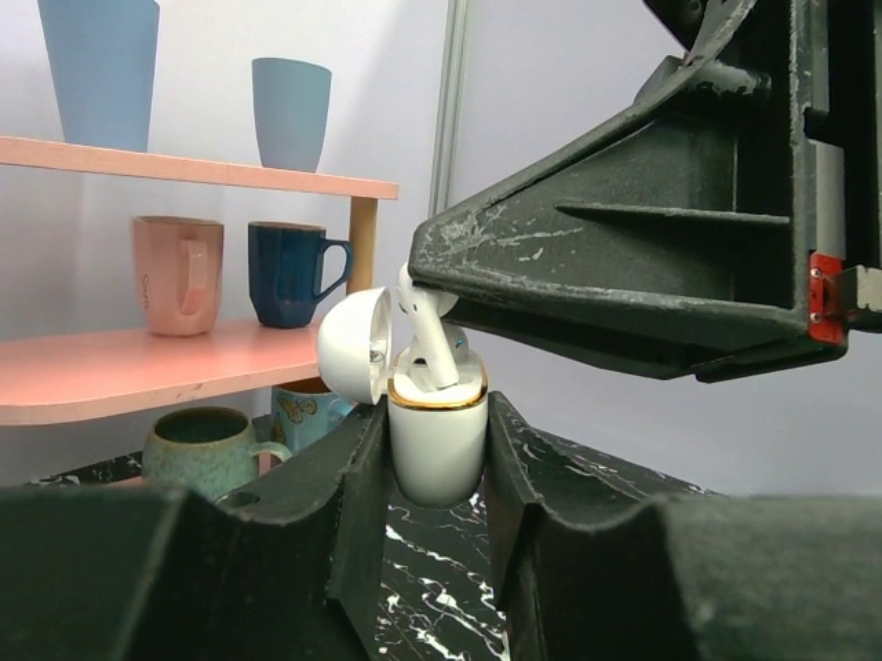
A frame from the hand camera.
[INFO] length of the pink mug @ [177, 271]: 11.4 centimetres
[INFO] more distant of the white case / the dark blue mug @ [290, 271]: the dark blue mug
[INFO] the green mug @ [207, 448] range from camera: 48.5 centimetres
